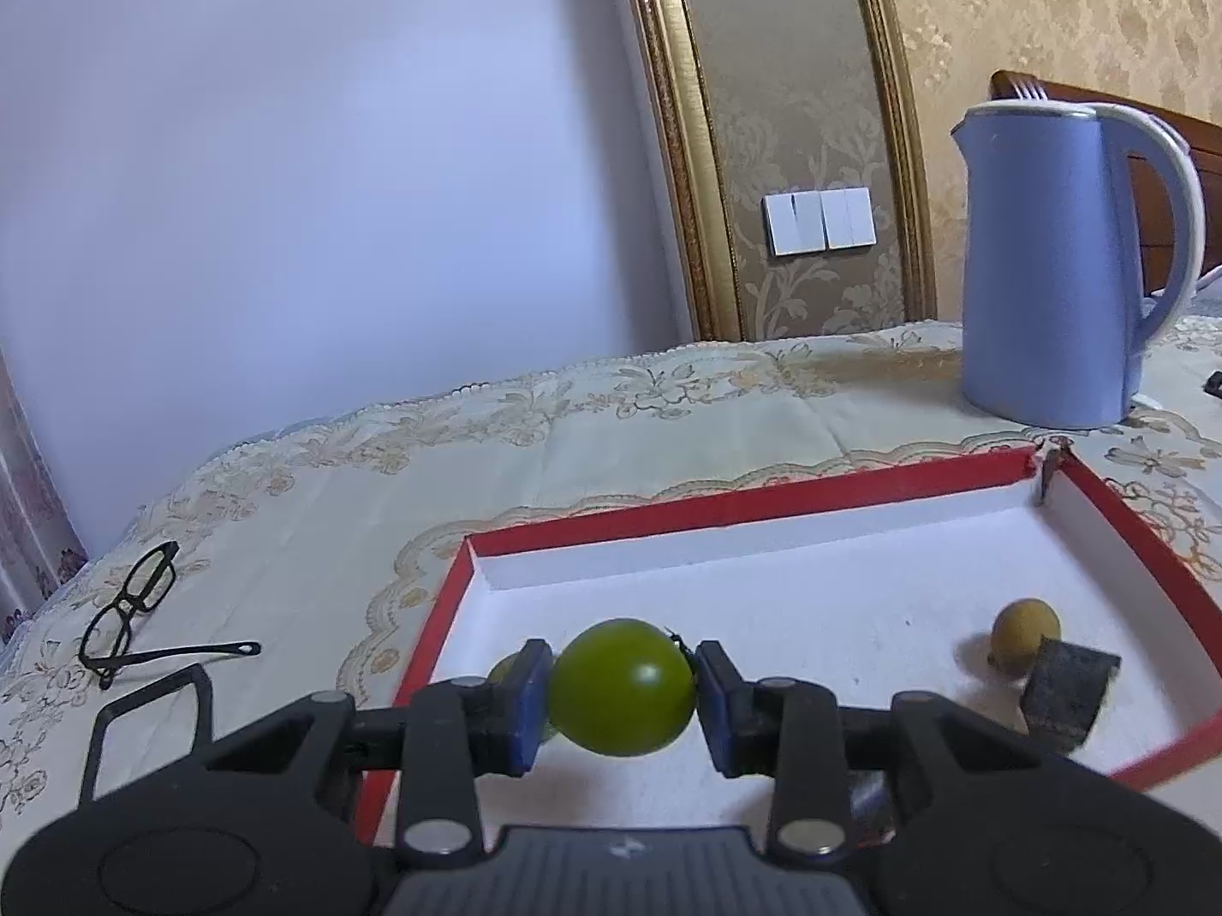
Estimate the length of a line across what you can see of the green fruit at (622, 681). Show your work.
Physical size ≈ 3.0 cm
Edge pixels: (622, 619), (622, 756)
Apparent size = 756 - 619 = 137 px
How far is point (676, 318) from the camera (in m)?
0.944
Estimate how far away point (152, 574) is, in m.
0.360
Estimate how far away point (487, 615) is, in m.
0.309
